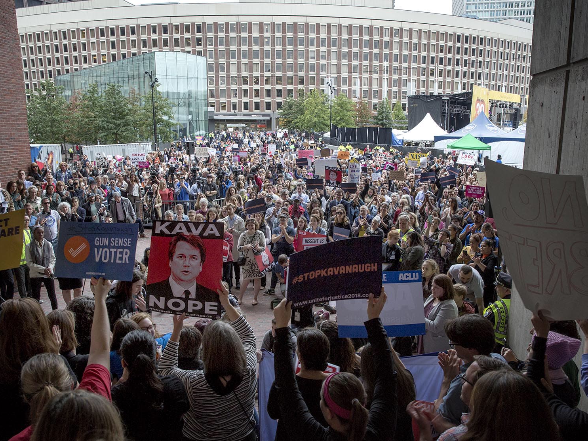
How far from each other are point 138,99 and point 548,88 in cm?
4681

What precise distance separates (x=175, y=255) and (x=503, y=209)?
2702mm

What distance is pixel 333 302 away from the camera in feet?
21.7

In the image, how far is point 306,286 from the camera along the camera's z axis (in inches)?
120

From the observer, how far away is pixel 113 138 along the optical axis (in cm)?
4210

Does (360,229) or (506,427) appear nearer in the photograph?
(506,427)

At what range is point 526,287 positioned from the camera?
2.76 meters

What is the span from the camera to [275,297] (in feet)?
33.0

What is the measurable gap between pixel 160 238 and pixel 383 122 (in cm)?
7123

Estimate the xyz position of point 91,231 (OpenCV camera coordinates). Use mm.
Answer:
(-1861, 100, 4425)

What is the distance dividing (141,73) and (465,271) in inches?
2171

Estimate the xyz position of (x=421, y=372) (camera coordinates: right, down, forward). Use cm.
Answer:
(115, 137, 431)

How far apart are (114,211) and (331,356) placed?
11780 mm

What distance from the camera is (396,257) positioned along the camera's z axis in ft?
27.6

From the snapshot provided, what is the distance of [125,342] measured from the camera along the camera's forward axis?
315 cm

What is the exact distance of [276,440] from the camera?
3089 mm

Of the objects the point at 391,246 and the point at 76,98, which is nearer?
the point at 391,246

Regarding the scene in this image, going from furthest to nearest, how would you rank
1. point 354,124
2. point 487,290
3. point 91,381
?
1. point 354,124
2. point 487,290
3. point 91,381

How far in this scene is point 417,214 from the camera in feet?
41.3

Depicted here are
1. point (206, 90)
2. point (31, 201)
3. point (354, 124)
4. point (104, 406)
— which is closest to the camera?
point (104, 406)

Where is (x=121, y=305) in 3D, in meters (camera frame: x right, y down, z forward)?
(-2.11, 1.04, 5.88)

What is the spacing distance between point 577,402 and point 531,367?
1.19 metres

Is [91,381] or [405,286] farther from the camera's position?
[405,286]
